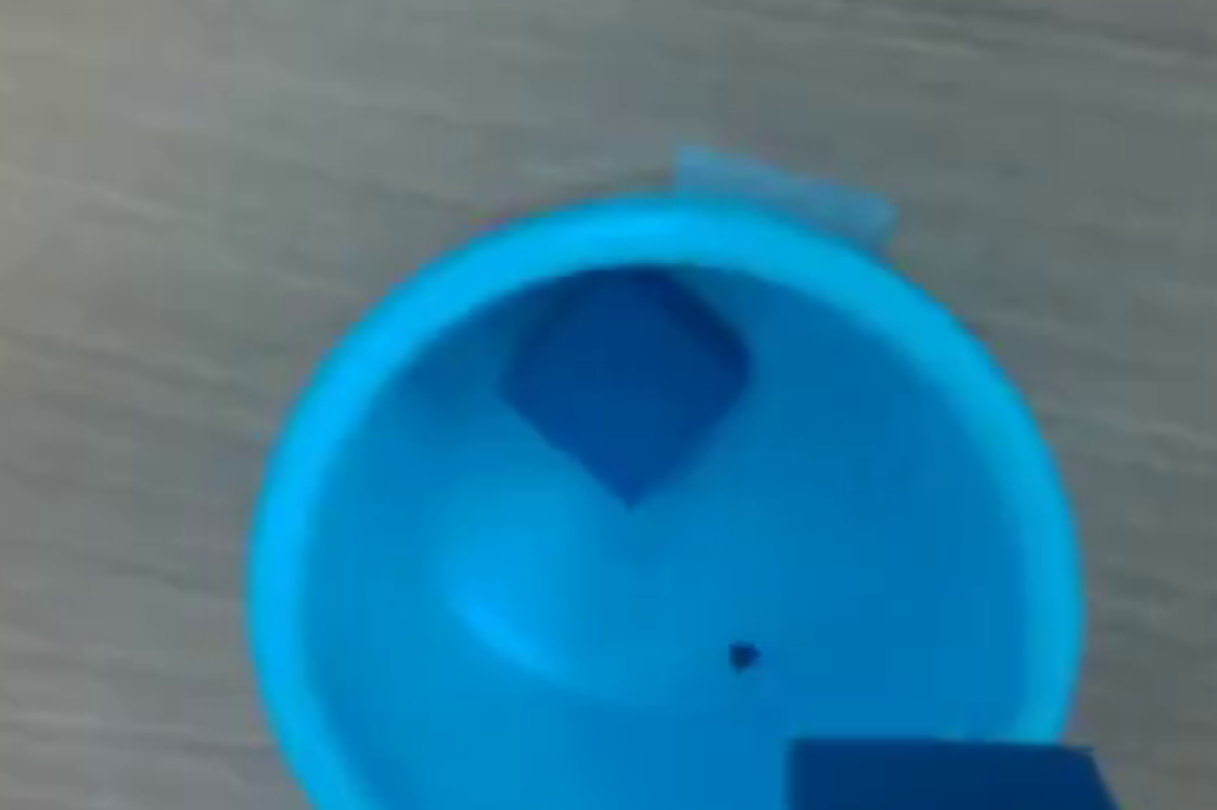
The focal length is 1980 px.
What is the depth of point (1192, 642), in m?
0.311
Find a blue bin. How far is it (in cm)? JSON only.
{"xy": [554, 619], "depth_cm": 31.5}
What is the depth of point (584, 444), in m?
0.286
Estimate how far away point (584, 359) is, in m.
0.284
